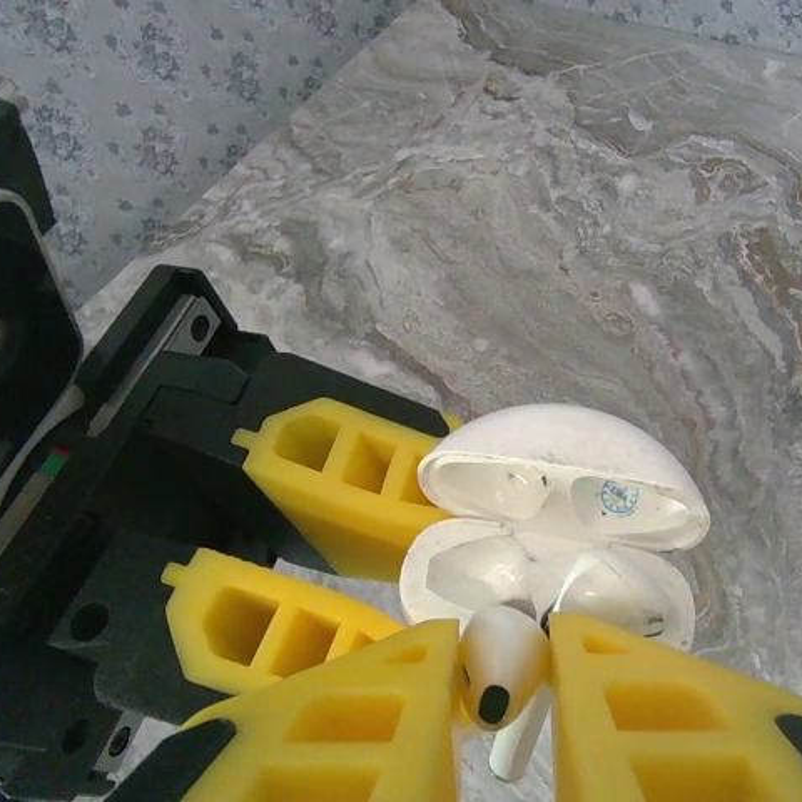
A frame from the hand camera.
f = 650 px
Operator: If the robot must leave behind whichever item appears nearer the bottom of the photo, which of the charging case lid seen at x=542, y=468 or the earbud seen at x=502, y=644 does it take?
Robot: the charging case lid
Operator: Scanning sideways across the image, starting from which edge, left or right, would the charging case lid turn up later?
Robot: left
Operator: Moving the charging case lid which way, right or left, would make it more off-centre in the picture?
Robot: right
